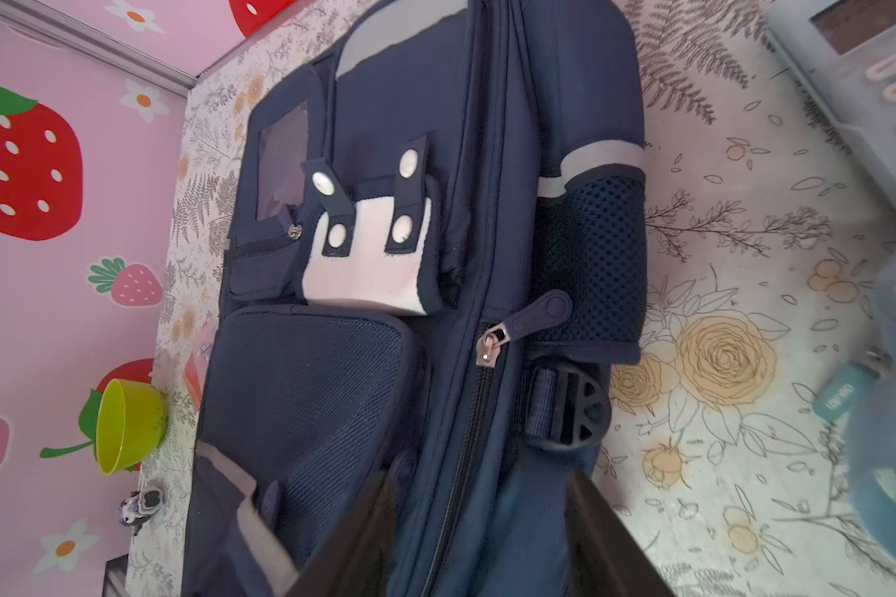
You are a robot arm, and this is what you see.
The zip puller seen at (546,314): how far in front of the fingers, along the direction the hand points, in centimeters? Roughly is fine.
7
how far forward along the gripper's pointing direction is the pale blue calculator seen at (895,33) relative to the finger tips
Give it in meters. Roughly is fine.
0.10
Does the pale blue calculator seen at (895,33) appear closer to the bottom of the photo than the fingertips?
no
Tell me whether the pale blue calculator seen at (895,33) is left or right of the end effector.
right
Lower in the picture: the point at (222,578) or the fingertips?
the point at (222,578)
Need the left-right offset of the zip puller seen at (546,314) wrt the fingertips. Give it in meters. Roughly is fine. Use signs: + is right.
0.03
